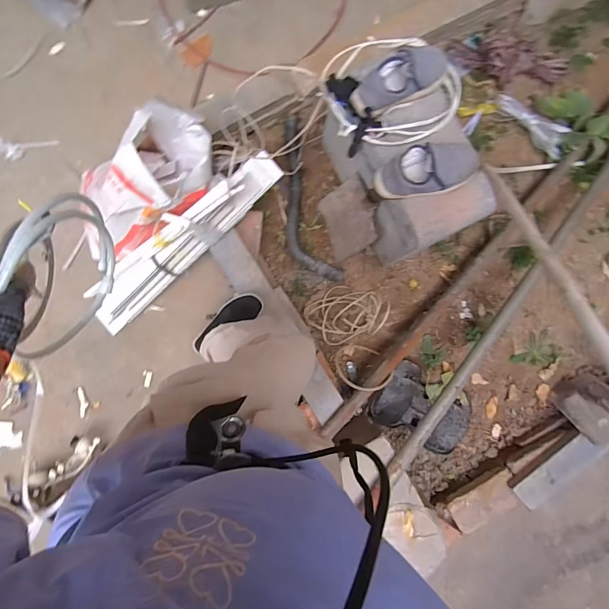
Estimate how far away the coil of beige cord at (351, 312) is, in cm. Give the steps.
Edge pixels: (303, 315), (389, 315)
Physical span across the view ≈ 27.5 cm
Span in pixels = 389 - 303 = 86 px
Focal length ≈ 380 px
Depth = focal length × physical span / span in pixels = 380 × 27.5 / 86 = 121.5 cm
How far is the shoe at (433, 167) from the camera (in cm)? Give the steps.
Edge pixels: (373, 178), (480, 164)
Physical span across the view ≈ 24.3 cm
Span in pixels = √((480 - 373)² + (178 - 164)²) = 108 px
Depth = focal length × physical span / span in pixels = 380 × 24.3 / 108 = 85.5 cm
